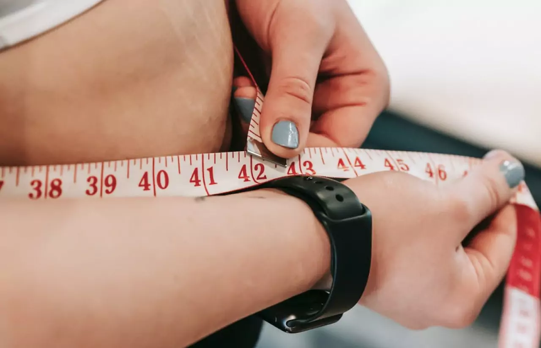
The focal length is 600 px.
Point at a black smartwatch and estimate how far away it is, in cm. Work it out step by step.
Pixel: (343, 254)
Edges: (319, 326), (337, 181)
Span in the image = √((337 − 319)² + (326 − 181)²) = 146 px
Actual span ≈ 6.5 cm
Distance from the camera = focal length × actual span ÷ span in the image = 600 × 6.5 ÷ 146 = 26.7 cm
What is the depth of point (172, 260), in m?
0.232
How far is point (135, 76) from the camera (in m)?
0.270
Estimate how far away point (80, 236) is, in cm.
22.5
